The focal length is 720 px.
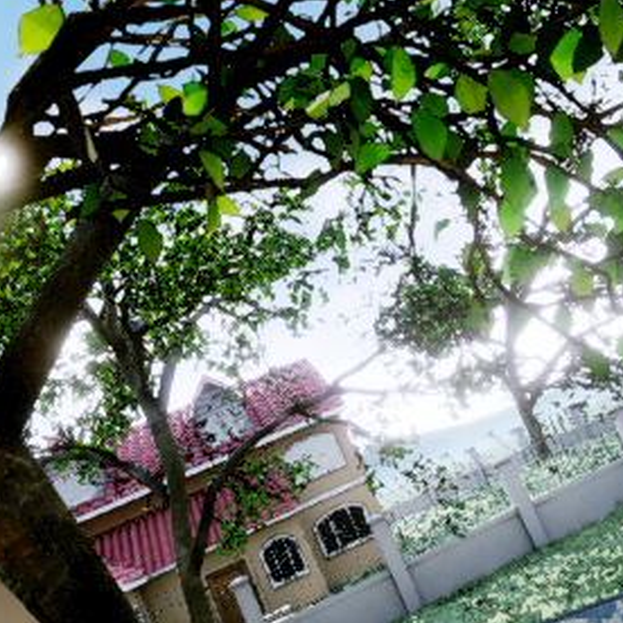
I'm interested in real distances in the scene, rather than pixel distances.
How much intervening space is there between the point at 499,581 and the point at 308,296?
1009 centimetres

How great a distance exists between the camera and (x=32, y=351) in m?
4.38

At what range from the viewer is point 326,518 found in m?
27.6

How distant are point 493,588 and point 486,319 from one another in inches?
586

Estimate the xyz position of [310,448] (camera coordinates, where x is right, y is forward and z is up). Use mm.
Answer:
(56, 28376, -5577)

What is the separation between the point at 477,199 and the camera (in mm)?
2143

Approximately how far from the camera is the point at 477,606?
14757 millimetres

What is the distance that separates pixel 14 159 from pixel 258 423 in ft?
84.4

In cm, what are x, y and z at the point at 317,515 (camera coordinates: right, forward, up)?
(31, 2760, -810)

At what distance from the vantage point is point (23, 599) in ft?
12.4

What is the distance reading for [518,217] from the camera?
2372 millimetres

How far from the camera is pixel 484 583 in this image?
16659mm

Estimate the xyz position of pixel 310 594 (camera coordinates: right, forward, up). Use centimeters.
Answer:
(3, 2479, -1013)

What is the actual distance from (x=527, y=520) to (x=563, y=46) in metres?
18.0

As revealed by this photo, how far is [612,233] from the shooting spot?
2.56m

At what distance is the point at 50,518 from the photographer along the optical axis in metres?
4.11
